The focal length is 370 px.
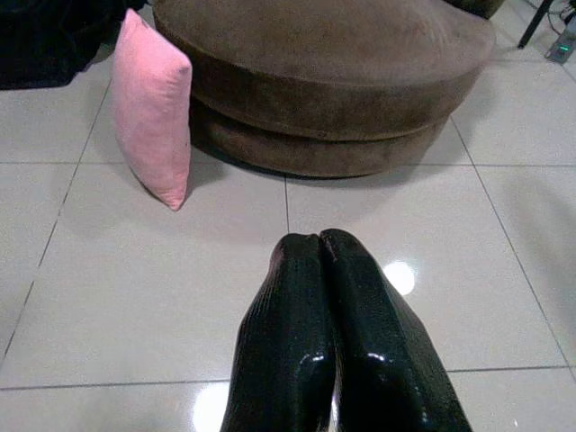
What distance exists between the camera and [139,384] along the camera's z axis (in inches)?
26.60

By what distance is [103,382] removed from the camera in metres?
0.676

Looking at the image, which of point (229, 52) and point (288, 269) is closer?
point (288, 269)

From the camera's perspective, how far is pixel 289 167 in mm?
908

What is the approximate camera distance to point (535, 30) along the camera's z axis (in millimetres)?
1497

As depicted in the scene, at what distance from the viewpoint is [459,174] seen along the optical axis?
1019 millimetres

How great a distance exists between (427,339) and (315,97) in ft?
2.265

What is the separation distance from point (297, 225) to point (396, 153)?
0.297 meters

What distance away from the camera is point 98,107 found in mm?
1110

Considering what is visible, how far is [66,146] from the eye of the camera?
100.7 centimetres

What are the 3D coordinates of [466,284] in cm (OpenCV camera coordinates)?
(40.5, 16.4, 82.9)

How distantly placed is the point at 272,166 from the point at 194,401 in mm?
541

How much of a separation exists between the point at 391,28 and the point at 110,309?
0.800m

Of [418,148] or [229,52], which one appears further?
[418,148]

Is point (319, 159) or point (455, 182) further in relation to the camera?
point (455, 182)

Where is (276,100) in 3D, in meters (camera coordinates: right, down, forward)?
(-0.024, -0.225, 0.733)

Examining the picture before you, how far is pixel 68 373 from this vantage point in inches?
26.86

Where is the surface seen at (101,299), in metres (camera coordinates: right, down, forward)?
(-0.393, 0.182, 0.765)

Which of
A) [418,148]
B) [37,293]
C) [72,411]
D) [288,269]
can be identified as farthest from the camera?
[418,148]

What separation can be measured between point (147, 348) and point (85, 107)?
2.578ft

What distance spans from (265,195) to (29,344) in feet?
1.916

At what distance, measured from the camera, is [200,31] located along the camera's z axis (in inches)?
28.02

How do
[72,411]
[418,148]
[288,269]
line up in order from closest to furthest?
[288,269]
[72,411]
[418,148]
